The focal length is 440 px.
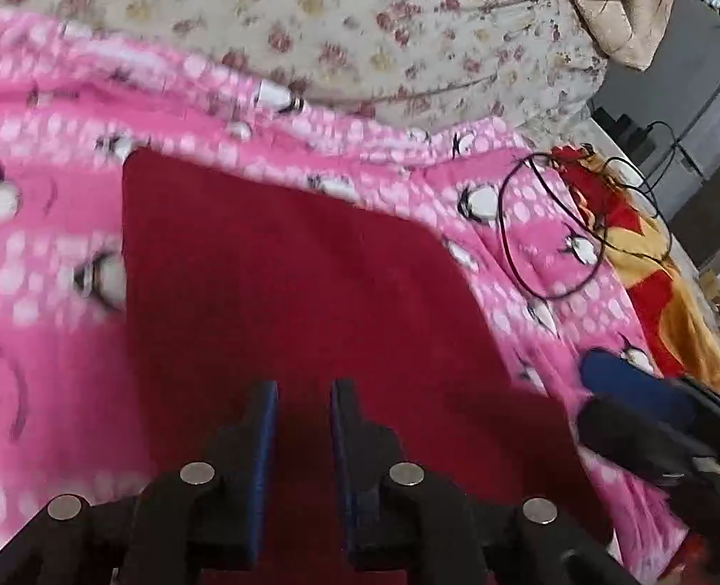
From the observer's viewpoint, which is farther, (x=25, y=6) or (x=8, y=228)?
(x=25, y=6)

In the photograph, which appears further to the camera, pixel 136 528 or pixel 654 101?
pixel 654 101

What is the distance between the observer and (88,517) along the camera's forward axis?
60mm

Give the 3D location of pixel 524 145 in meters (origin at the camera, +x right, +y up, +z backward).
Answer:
(0.227, 0.195, -0.536)

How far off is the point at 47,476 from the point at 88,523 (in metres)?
0.10

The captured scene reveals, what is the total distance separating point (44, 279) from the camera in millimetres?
182

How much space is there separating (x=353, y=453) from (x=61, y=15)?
0.40 meters

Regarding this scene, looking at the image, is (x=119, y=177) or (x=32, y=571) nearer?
(x=32, y=571)

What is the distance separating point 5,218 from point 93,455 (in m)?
0.16

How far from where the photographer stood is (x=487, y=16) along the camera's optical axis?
0.50 m

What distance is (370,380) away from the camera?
6.61 inches

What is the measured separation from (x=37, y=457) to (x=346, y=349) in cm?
13.5

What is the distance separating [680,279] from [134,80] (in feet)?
1.99

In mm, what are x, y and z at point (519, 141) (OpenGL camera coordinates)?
(219, 199, -533)

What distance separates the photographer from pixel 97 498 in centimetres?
13.2

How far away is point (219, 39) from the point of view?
333 millimetres

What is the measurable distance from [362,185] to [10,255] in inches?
12.41

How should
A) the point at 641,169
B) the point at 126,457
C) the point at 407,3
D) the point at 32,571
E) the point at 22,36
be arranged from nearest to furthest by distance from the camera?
the point at 32,571
the point at 126,457
the point at 22,36
the point at 407,3
the point at 641,169

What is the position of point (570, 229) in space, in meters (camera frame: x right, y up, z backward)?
(0.238, 0.068, -0.445)

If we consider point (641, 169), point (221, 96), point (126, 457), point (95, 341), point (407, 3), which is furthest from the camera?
point (641, 169)

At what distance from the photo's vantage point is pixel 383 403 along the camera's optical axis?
0.17m

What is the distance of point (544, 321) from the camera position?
1.305 feet

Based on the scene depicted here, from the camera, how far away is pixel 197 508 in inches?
2.67
